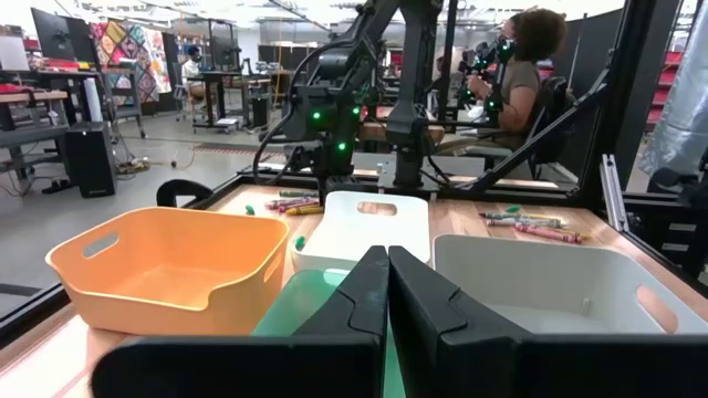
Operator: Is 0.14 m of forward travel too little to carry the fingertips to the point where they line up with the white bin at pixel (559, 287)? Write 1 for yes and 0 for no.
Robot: 1
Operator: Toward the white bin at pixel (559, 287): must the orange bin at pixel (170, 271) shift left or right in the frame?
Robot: Right.
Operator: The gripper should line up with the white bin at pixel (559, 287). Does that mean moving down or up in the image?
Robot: Down.
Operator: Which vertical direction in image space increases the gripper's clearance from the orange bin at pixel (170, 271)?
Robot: Up.
